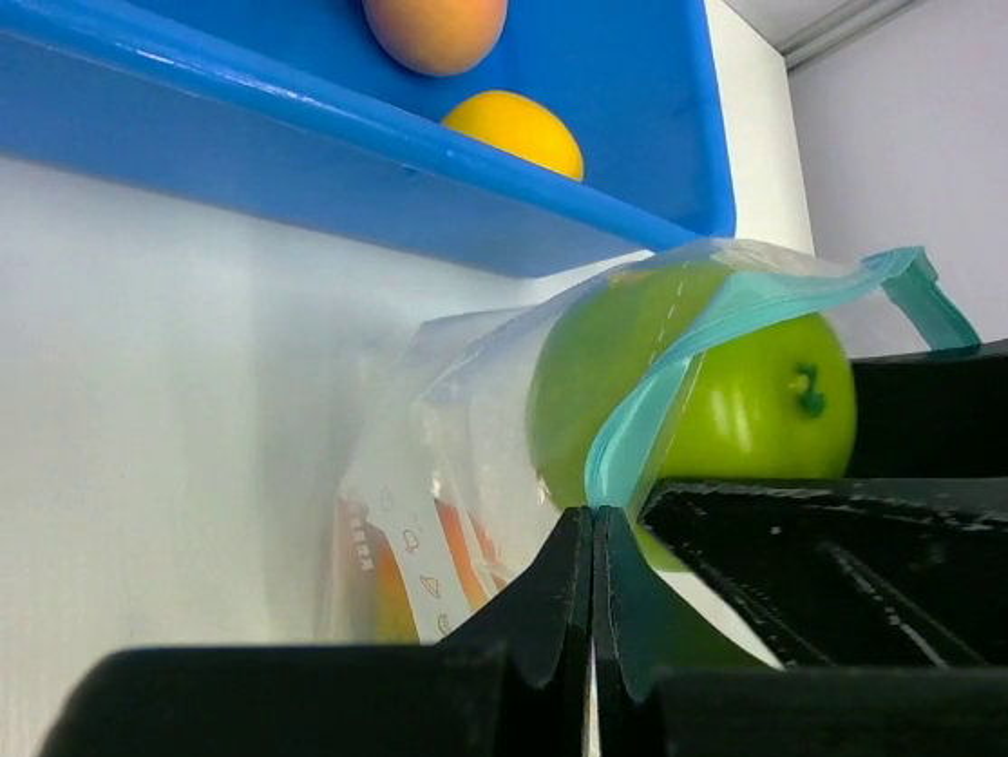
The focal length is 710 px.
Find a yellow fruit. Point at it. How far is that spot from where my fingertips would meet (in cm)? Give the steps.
Where the fingertips would meet: pixel (592, 527), depth ≈ 14.9 cm
Yellow fruit: pixel (500, 118), depth ≈ 34.3 cm
Ahead = object depth - fingertip depth = 34.3 - 14.9 = 19.4 cm
Right of the fingertips ≈ -4.4 cm
Down from the fingertips ≈ -17.4 cm
Straight-line distance = sqrt(ahead^2 + right^2 + down^2) = sqrt(19.4^2 + (-4.4)^2 + (-17.4)^2) = 26.4 cm
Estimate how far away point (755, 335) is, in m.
0.153
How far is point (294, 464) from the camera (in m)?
0.309
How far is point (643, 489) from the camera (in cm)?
15.2
